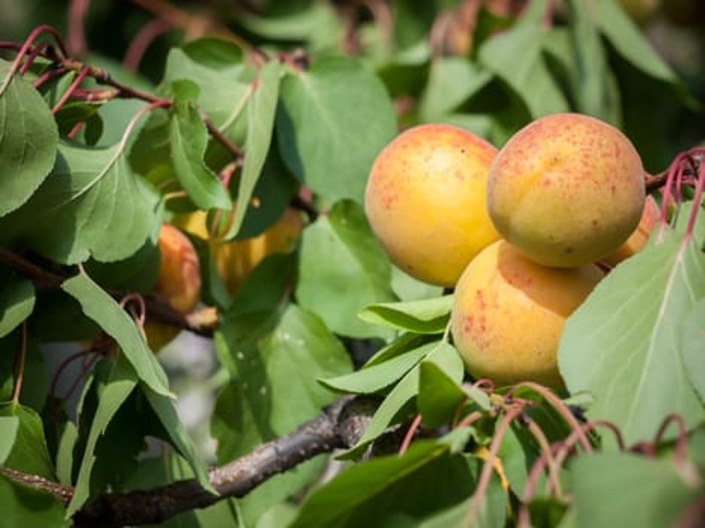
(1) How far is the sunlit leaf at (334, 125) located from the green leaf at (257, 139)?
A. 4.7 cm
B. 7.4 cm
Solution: A
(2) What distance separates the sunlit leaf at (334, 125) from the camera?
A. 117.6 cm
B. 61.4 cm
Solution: B
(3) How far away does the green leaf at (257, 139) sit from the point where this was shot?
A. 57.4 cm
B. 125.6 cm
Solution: A
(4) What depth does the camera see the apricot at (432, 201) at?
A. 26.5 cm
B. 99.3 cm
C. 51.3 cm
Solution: C
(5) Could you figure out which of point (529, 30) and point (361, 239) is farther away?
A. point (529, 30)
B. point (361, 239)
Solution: A
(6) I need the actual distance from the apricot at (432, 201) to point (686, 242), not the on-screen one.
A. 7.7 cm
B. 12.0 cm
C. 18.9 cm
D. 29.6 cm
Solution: A
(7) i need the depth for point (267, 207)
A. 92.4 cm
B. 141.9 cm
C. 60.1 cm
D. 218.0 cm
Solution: C
